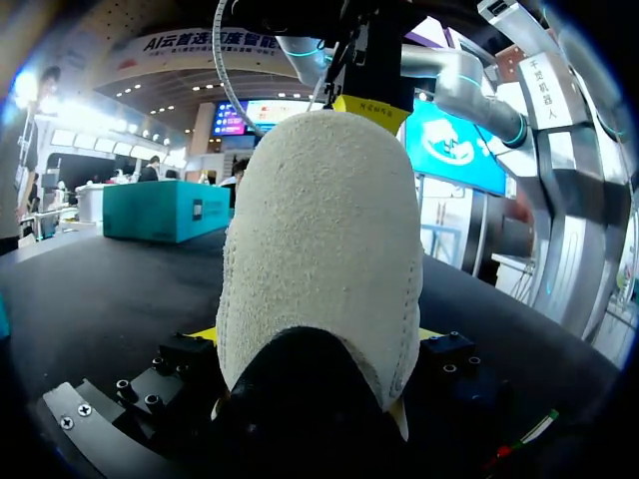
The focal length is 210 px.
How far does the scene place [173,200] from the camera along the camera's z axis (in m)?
0.37

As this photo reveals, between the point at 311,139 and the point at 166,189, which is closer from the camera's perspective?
the point at 311,139

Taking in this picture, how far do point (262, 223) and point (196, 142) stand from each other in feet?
24.75

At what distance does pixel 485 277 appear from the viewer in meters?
1.57

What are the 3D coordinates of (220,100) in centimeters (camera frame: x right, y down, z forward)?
(-339.9, -502.1, 551.1)

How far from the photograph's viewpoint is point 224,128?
5.88 metres

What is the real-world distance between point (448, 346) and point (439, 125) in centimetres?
184.9

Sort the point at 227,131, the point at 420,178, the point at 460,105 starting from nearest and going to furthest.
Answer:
1. the point at 460,105
2. the point at 420,178
3. the point at 227,131

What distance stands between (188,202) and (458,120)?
197.0 centimetres

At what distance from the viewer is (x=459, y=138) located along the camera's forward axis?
4.257ft

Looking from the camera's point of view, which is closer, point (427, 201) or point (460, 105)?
point (460, 105)

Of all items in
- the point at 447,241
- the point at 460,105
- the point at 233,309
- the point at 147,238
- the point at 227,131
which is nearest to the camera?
the point at 233,309

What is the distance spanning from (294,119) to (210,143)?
24.420 feet

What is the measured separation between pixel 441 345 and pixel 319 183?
78 mm

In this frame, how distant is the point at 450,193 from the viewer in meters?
3.01

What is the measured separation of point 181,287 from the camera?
209 millimetres

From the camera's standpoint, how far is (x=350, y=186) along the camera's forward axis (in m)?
0.06

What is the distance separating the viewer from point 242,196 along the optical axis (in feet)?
0.22

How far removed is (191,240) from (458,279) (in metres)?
0.58

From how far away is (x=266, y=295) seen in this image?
0.06 m

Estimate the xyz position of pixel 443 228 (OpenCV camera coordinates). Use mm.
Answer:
(1543, -202, 2261)

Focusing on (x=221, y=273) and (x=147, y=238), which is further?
(x=147, y=238)

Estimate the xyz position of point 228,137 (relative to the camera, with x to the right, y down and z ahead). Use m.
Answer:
(-3.011, -3.604, 5.986)
